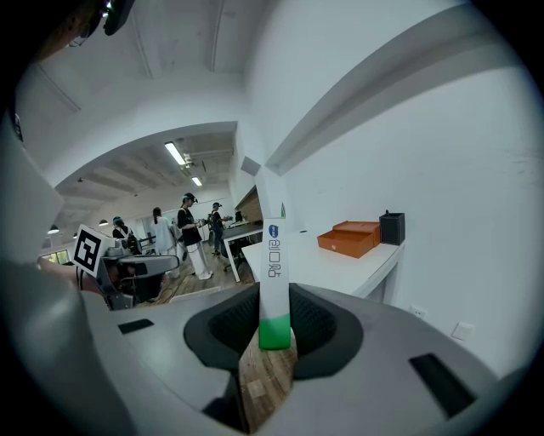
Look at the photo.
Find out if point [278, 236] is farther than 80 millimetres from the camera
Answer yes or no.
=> Yes
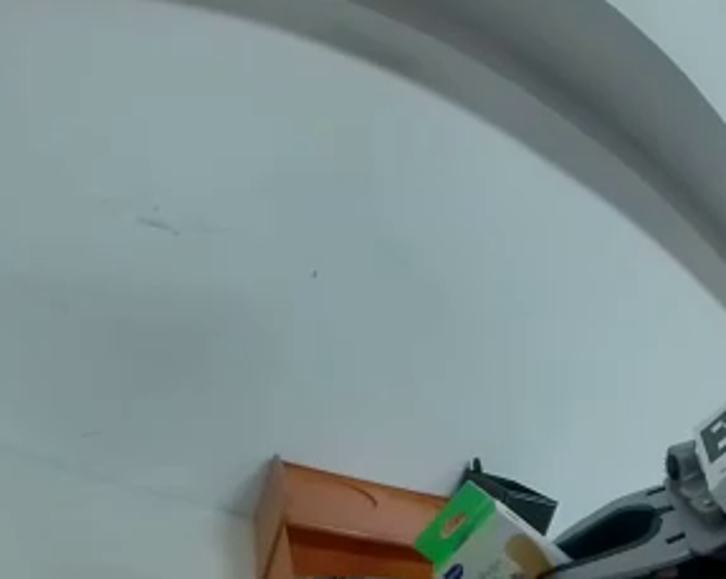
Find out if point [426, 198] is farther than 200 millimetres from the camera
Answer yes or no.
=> Yes
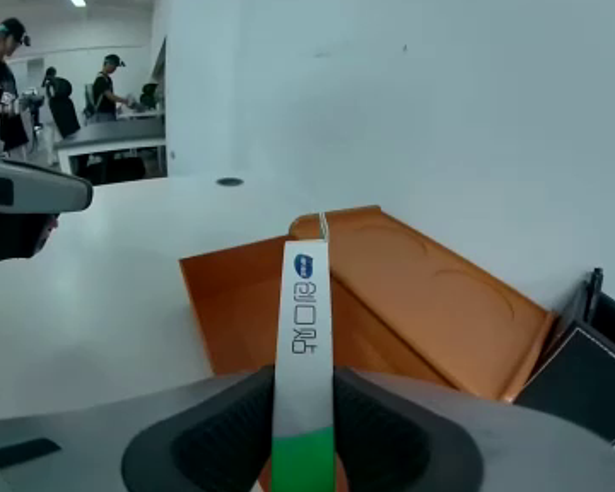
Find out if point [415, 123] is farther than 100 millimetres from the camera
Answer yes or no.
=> Yes
